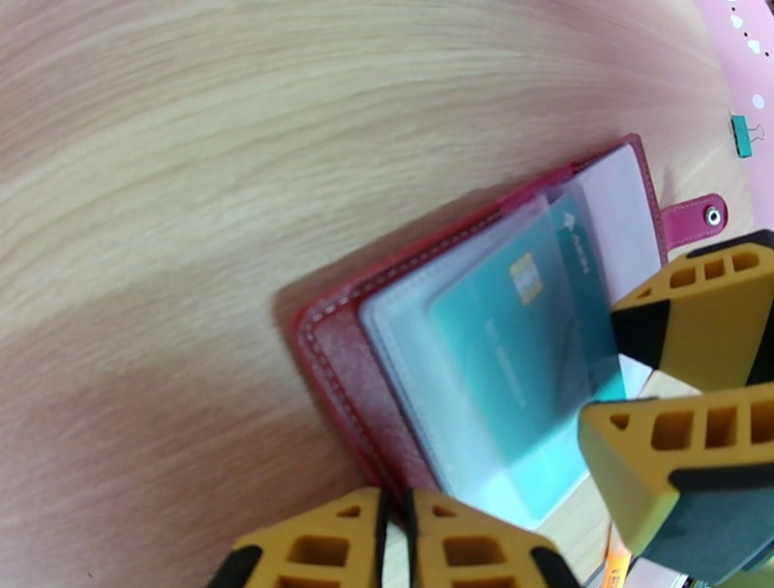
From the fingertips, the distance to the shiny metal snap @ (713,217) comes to 18 cm.
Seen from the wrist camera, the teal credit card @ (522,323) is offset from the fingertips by 3 cm to the right.
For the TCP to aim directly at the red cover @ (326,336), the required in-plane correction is 1 cm to the left and 4 cm up.
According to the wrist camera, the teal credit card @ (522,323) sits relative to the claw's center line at 4 cm up.
